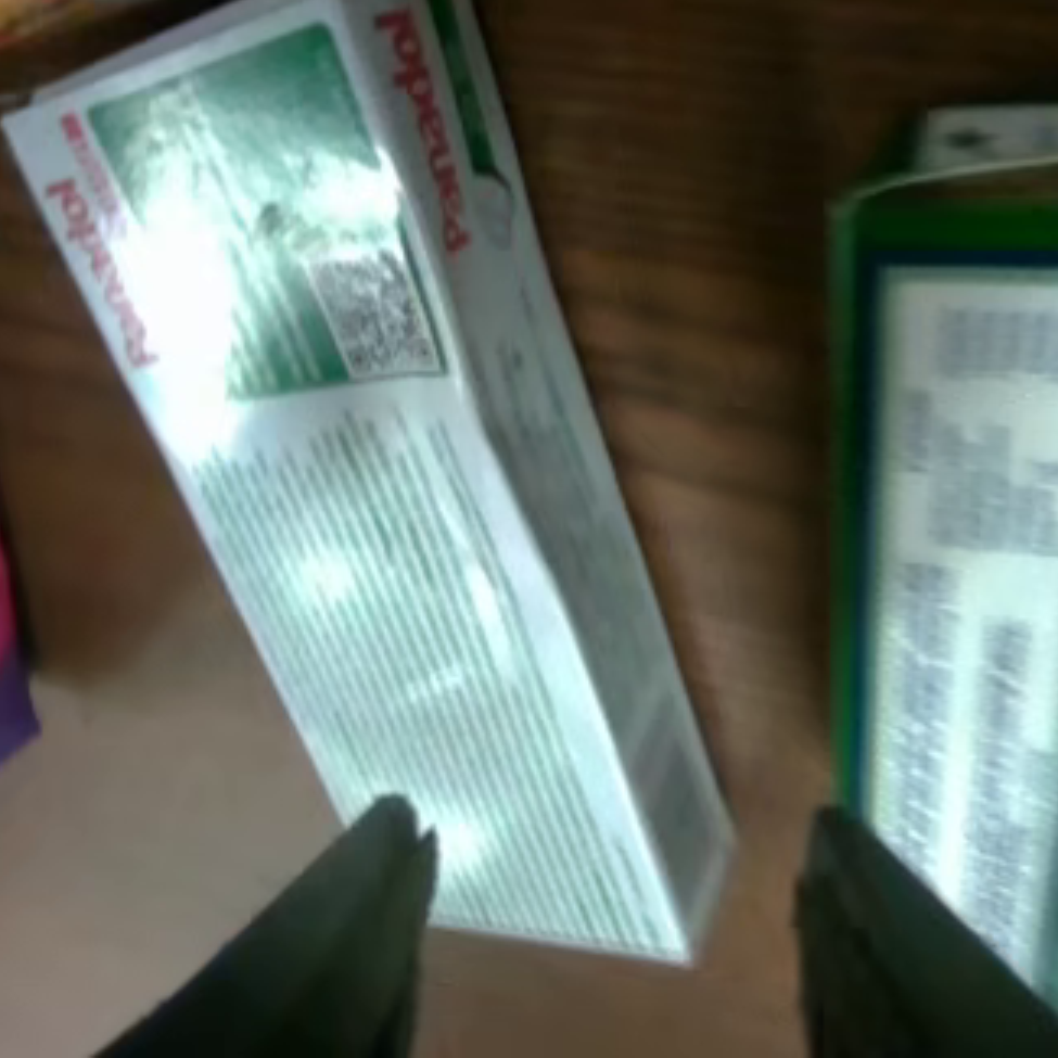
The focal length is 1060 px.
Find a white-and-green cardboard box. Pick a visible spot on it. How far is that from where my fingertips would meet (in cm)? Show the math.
Where the fingertips would meet: at (603, 856), depth ≈ 9.5 cm
White-and-green cardboard box: at (389, 444), depth ≈ 11.3 cm
Ahead = object depth - fingertip depth = 11.3 - 9.5 = 1.8 cm
Right of the fingertips ≈ -2.3 cm
Down from the fingertips ≈ -3.7 cm
Distance = sqrt(ahead^2 + right^2 + down^2) = sqrt(1.8^2 + (-2.3)^2 + (-3.7)^2) = 4.7 cm
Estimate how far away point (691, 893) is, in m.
0.14
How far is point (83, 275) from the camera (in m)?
0.12
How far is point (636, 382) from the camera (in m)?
0.13
